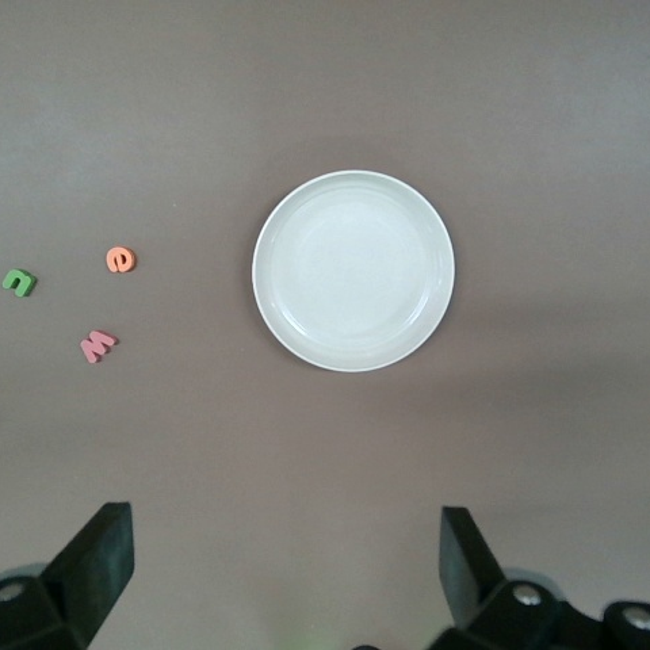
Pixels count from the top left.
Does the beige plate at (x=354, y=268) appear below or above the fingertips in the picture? above
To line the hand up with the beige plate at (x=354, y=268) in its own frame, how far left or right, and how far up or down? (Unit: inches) 1.7 inches to the right; 3.0 inches up
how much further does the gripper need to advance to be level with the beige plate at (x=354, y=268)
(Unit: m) 0.380 meters
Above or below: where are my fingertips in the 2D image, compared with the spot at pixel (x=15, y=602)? above
